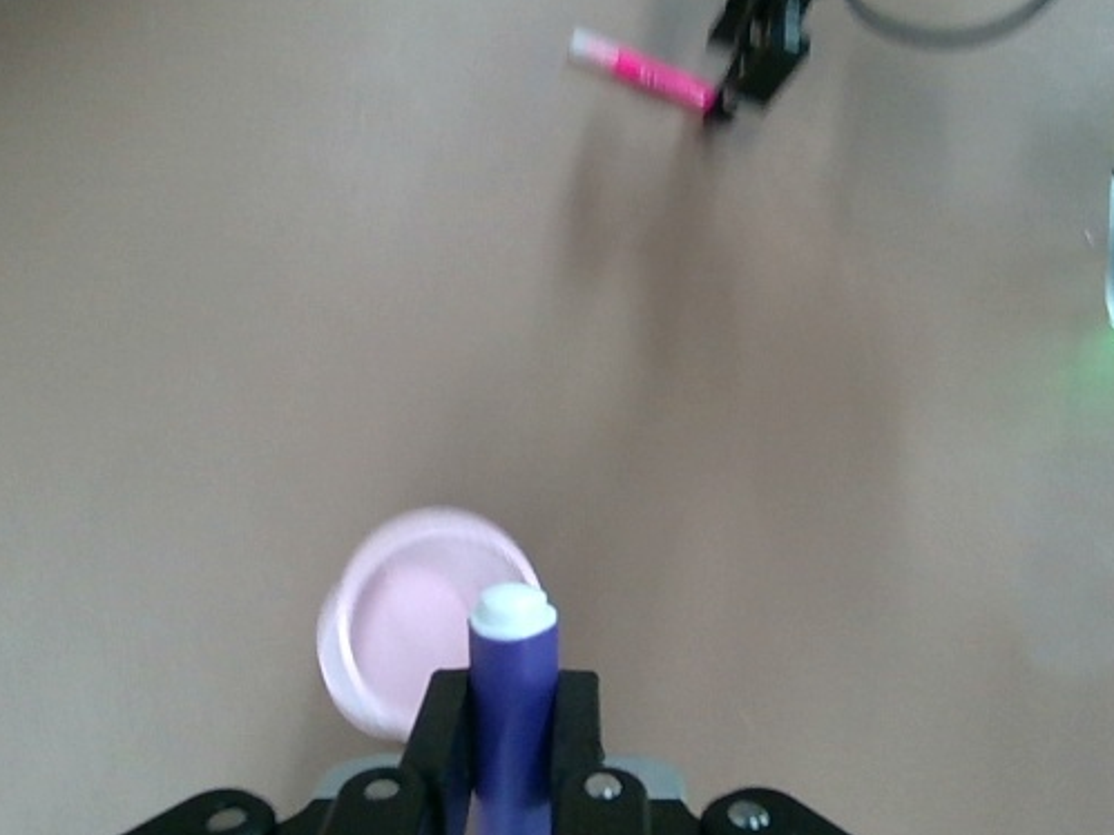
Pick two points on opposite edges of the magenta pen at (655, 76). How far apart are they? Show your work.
True span ≈ 11.8 cm
Opposite edges: (569, 41), (714, 101)
Apparent span = √((714 - 569)² + (101 - 41)²) = 157 px
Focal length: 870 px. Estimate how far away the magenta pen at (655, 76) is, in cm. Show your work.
Depth = focal length × true span / apparent span = 870 × 11.8 / 157 = 65.4 cm
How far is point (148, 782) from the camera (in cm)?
38.9
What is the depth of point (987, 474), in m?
0.652
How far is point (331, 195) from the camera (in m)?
0.516
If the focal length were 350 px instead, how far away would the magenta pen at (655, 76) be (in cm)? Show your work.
Depth = focal length × true span / apparent span = 350 × 11.8 / 157 = 26.3 cm
